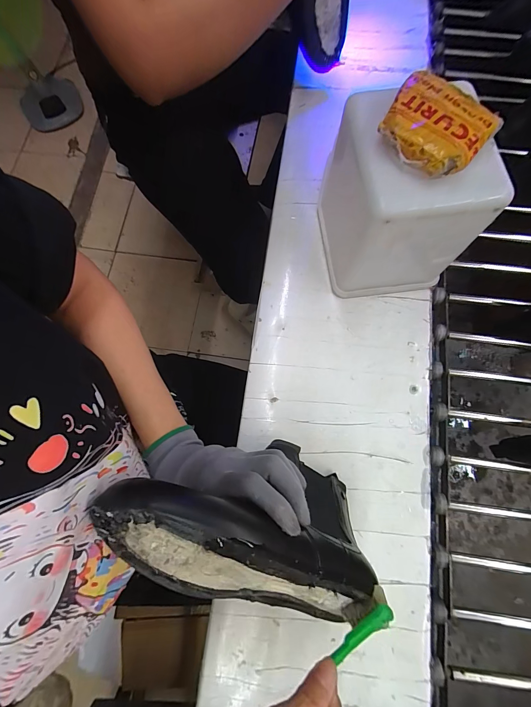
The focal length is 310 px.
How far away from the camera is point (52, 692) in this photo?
3.088 ft

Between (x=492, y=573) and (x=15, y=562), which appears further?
(x=492, y=573)

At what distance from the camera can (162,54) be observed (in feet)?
1.110

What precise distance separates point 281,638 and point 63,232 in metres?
0.434

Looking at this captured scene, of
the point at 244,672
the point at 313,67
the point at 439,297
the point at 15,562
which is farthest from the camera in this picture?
the point at 313,67

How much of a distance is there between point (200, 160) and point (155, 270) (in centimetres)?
74.5

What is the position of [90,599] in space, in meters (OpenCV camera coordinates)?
(-0.118, 0.165, 0.205)

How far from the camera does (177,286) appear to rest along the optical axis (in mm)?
1308

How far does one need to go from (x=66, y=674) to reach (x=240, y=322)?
1.272 meters

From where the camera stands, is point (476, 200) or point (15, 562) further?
point (476, 200)

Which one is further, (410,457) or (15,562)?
(410,457)

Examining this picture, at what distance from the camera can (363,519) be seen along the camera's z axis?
1.151 ft

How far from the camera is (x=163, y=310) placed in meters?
1.302

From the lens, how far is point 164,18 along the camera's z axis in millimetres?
301

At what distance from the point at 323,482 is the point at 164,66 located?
503 millimetres

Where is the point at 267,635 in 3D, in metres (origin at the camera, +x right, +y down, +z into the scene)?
(0.002, 0.298, 0.323)

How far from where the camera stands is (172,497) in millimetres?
193

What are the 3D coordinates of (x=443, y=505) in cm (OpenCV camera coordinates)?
(22.2, 19.0, 38.2)

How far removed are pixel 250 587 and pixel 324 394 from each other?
226 mm

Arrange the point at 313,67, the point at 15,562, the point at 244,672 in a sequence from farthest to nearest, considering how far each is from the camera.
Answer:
the point at 313,67, the point at 244,672, the point at 15,562

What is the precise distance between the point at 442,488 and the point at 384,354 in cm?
18.3

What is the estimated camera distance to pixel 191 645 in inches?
28.37

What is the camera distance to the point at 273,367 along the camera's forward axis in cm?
39.5
